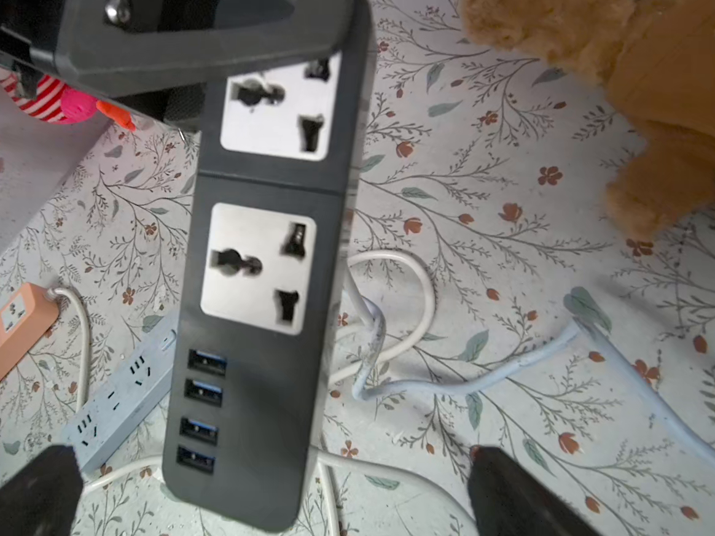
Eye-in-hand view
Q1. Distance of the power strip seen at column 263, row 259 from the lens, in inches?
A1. I'd estimate 5.0 inches.

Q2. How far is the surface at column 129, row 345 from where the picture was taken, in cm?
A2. Somewhere near 40.1 centimetres.

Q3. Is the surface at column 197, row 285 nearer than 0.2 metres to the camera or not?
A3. Yes.

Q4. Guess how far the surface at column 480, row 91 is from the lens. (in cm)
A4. Around 40.5 centimetres.

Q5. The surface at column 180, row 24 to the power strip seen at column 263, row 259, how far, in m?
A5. Somewhere around 0.078 metres.

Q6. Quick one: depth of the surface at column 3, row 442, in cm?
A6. Its depth is about 39.8 centimetres.

